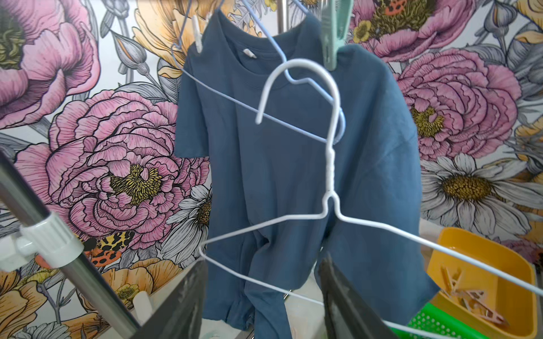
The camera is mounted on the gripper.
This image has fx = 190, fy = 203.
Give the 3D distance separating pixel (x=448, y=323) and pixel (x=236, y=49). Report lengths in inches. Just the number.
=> 23.2
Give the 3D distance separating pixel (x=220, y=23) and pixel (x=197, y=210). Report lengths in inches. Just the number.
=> 17.9
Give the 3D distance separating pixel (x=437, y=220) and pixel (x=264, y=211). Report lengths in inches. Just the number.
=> 27.7
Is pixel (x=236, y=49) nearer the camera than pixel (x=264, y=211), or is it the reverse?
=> pixel (x=236, y=49)
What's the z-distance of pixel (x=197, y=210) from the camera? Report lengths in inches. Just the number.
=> 22.5
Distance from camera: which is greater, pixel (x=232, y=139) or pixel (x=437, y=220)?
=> pixel (x=437, y=220)
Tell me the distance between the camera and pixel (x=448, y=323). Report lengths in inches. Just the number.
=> 13.8
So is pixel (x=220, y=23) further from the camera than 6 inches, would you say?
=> yes
